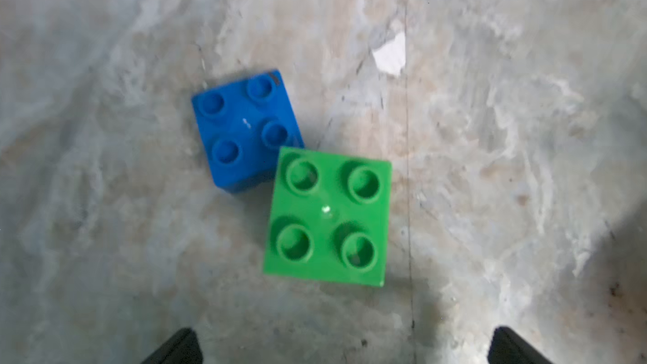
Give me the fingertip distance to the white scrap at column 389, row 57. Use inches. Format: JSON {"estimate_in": 4.2}
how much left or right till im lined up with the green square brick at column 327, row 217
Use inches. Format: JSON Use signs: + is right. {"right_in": -0.2}
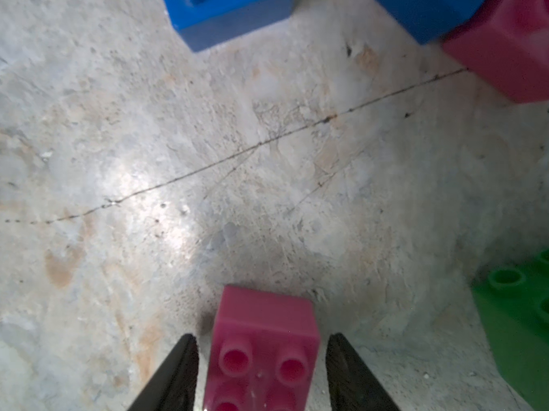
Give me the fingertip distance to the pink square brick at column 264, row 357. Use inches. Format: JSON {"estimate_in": 0.5}
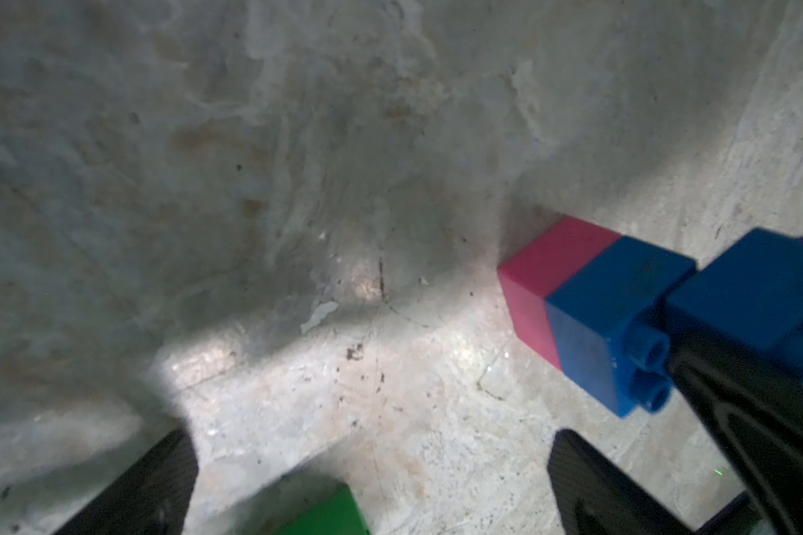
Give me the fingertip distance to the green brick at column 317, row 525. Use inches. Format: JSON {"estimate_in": 1.7}
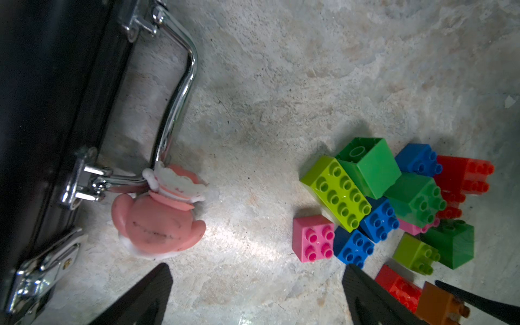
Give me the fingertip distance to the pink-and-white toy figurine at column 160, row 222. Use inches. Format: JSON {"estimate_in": 2.5}
